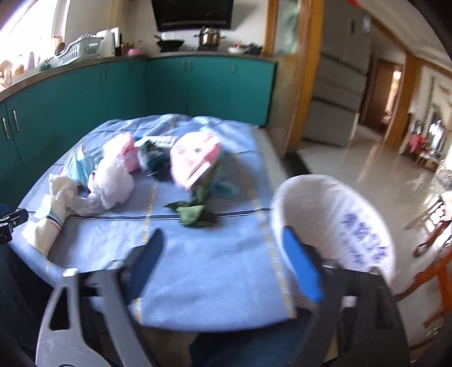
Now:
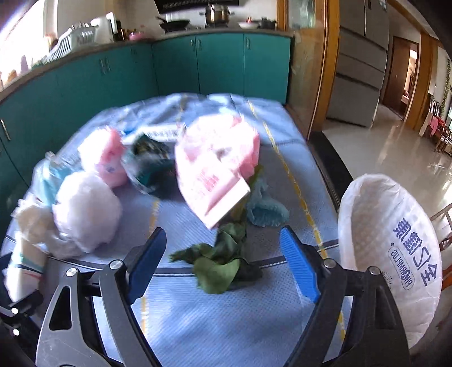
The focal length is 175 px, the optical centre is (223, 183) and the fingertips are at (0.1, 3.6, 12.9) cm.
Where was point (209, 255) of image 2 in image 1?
[187, 205]
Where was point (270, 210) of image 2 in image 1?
[226, 187]
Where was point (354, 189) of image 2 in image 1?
[290, 181]
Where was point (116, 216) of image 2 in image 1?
[131, 187]
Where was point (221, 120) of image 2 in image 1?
[199, 135]
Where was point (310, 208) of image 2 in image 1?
[256, 190]
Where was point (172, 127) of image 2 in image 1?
[167, 138]
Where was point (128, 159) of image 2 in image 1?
[141, 152]
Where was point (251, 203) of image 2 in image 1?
[213, 181]
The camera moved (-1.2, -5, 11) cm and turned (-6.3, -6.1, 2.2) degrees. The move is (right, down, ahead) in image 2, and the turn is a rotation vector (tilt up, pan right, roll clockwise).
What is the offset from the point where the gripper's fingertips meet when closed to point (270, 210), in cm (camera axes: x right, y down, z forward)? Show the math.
In image 1: (226, 187)
Lens distortion: small
With the camera's turn undone = (226, 187) rotated by (6.3, 6.1, -2.2) degrees = (245, 167)
Disparity in y = 167 − 210 = -43 px
Pixels from centre = 167 − 183 = -16 px
Depth = (focal length × move down − pixels from centre × move ahead) ÷ disparity = (175 × (-5) − (-16) × 11) ÷ (-43) = (-875 − (-176)) ÷ (-43) = -699 ÷ (-43) = 16.3 cm
Right of the camera ≈ 4.6 cm
Down from the camera ≈ 2.6 cm
Offset = (right, down, depth) − fingertips = (4.6, 2.6, 16.3) − (0.1, 3.6, 12.9) = (4.5, -1.0, 3.4) cm
If I closed now, would that point be between the fingertips? no
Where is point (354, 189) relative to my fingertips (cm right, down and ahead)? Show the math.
In image 1: (290, 181)
Lens distortion: too large to triangulate
Depth by eye ≈ 17.8 cm
Right of the camera ≈ 16.9 cm
Down from the camera ≈ 0.8 cm
Offset = (right, down, depth) − fingertips = (16.9, 0.8, 17.8) − (0.1, 3.6, 12.9) = (16.8, -2.8, 4.9) cm
If I closed now, would that point be between the fingertips? no
